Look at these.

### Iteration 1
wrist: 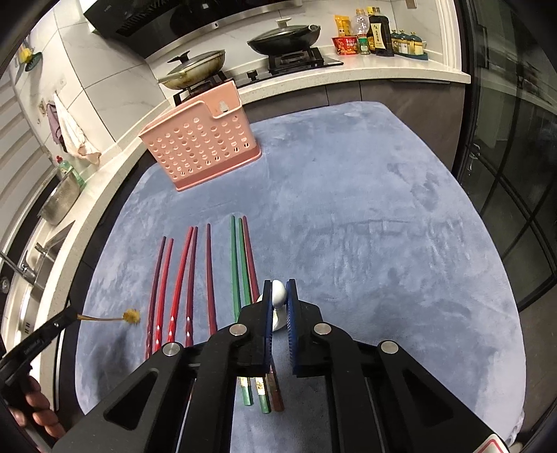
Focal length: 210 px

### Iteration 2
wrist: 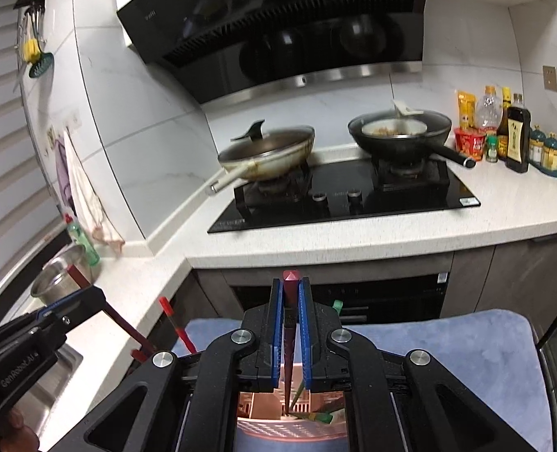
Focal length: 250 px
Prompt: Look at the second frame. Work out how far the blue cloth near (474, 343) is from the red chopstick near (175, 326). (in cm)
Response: 43.9

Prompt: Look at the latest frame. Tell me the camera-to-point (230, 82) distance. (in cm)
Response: 83.8

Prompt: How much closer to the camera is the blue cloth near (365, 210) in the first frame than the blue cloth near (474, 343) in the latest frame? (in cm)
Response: 4.0

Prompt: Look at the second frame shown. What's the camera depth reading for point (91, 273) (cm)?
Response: 67.0

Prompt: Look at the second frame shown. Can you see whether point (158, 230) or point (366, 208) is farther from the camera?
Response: point (158, 230)

